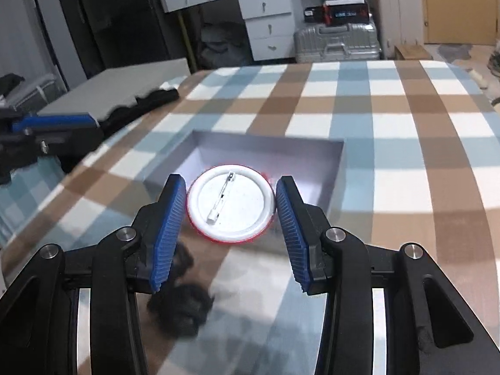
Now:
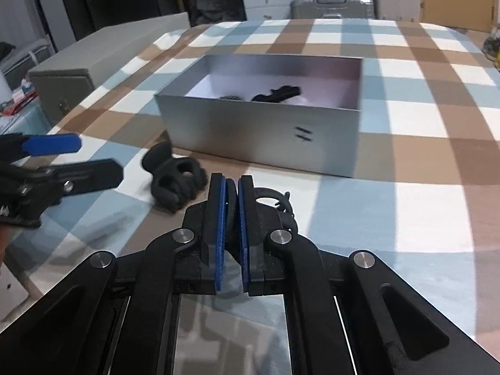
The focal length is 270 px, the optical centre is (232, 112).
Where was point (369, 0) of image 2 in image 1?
[372, 26]
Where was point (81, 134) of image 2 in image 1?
[83, 197]
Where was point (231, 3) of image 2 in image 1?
[236, 34]
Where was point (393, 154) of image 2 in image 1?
[371, 236]
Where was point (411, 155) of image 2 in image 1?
[389, 236]
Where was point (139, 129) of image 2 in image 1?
[134, 198]
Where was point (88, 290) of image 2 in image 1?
on the gripper
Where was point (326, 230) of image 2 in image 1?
[293, 314]
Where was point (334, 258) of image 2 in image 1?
on the gripper
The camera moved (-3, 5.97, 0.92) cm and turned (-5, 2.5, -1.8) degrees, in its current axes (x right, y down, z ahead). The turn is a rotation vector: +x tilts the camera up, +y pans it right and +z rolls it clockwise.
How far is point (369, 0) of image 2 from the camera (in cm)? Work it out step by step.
In image 1: (372, 26)
Lens distortion: too large to triangulate
Depth by eye ≈ 121.2 cm
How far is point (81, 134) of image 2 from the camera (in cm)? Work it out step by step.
In image 1: (83, 197)
Lens distortion: too large to triangulate
Depth by eye ≈ 34.3 cm
